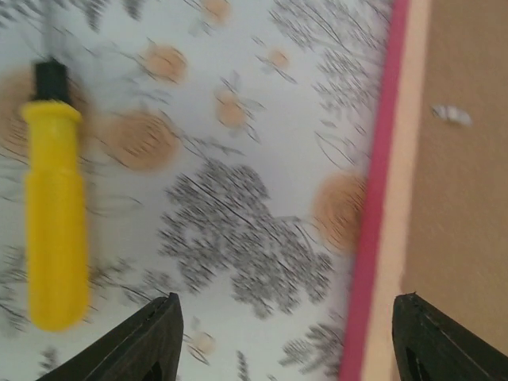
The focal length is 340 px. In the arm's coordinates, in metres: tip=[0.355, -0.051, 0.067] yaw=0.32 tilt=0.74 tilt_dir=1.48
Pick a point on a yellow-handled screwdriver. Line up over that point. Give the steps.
Yellow-handled screwdriver: at (57, 271)
Going straight down, the gripper lands at: (241, 298)
Gap right in the picture: about -0.068 m
Gap up in the picture: about 0.012 m
Picture right, in the arm's axes = (cos(yaw), sin(yaw)) = (cos(0.32), sin(0.32)) = (0.949, 0.315)
Picture up, in the arm's axes = (-sin(yaw), cos(yaw)) = (-0.315, 0.949)
Move = gap right * picture right + gap up * picture up = -0.068 * (0.949, 0.315) + 0.012 * (-0.315, 0.949) = (-0.068, -0.010) m
Target = tip + move = (0.355, -0.051) + (-0.068, -0.010) = (0.287, -0.061) m
Distance to move = sqrt((-0.068)^2 + (-0.010)^2) = 0.069 m
Lined up before moving (within 0.02 m)? 0.069 >= 0.02, so no
